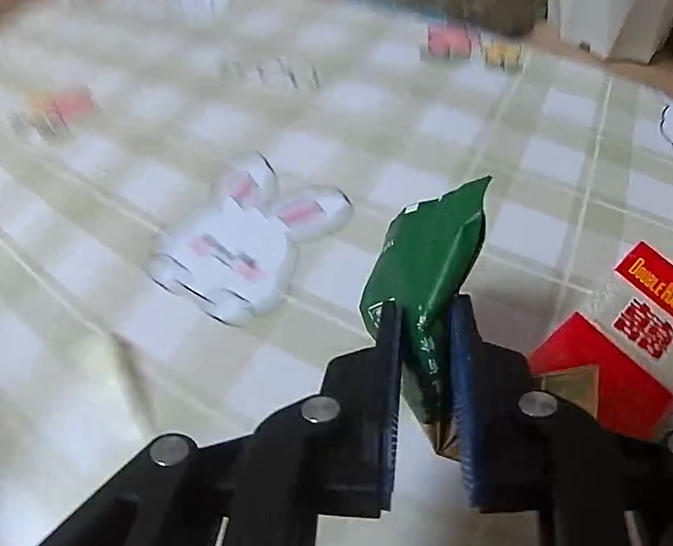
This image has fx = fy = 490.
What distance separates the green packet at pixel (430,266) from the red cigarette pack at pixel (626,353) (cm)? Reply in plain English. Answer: The estimated distance from the red cigarette pack at pixel (626,353) to the green packet at pixel (430,266) is 9.8 centimetres.
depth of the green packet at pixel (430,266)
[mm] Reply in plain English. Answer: The green packet at pixel (430,266) is at a depth of 127 millimetres.
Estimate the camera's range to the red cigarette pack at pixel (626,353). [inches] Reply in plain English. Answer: Looking through the camera, the red cigarette pack at pixel (626,353) is about 6.3 inches away.
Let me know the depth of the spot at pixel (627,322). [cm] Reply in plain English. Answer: Looking through the camera, the spot at pixel (627,322) is about 16.8 centimetres away.
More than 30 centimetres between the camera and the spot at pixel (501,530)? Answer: Nope
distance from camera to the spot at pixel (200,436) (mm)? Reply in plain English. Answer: Along the camera's viewing axis, the spot at pixel (200,436) is 183 millimetres out.
